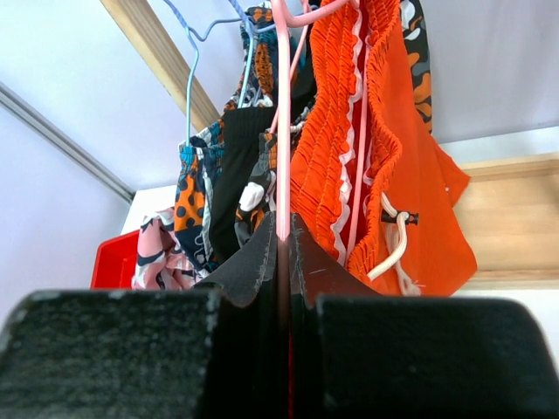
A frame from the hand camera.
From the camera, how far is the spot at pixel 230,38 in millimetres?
578 millimeters.
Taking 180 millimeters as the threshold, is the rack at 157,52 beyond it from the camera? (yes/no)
yes
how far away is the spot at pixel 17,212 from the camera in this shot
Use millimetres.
Close to 721 millimeters.
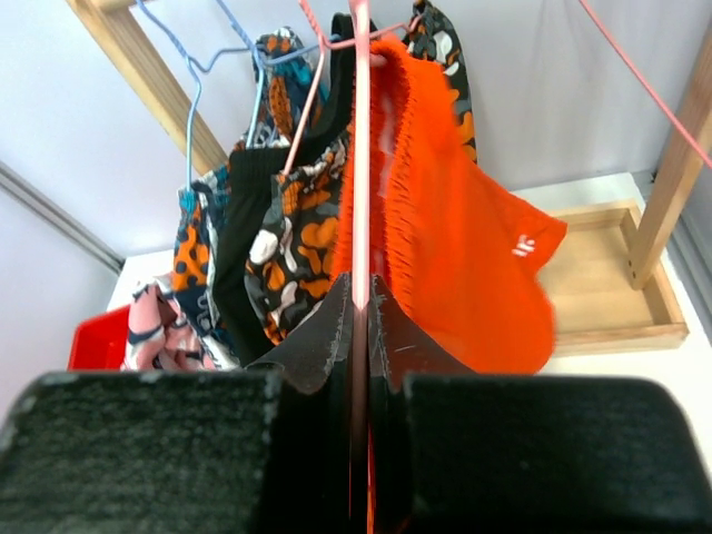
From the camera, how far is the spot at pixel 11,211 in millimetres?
796 millimeters.
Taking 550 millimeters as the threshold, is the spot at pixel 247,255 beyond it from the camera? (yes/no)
no
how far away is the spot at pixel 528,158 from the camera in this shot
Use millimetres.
Close to 744 millimeters.
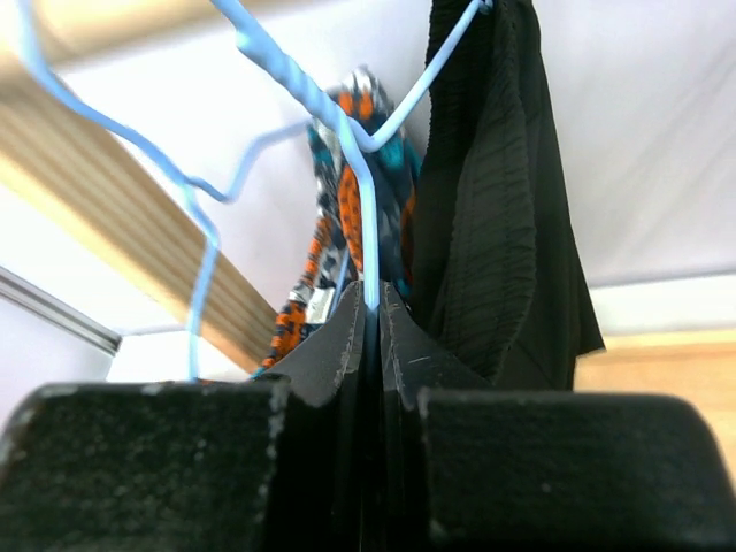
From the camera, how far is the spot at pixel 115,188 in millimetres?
198 millimeters.
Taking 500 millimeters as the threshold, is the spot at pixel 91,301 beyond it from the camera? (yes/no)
yes
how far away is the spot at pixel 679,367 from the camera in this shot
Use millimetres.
Close to 538 millimeters.
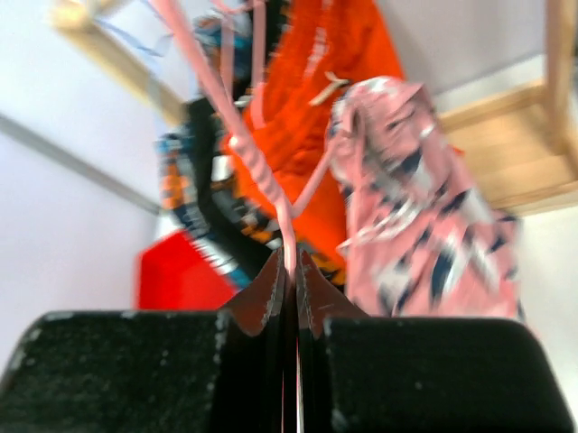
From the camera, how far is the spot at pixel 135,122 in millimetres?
882 millimeters.
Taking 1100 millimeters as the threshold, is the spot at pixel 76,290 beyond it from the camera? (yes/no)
no
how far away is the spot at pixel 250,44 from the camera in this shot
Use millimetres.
Close to 484 millimeters.
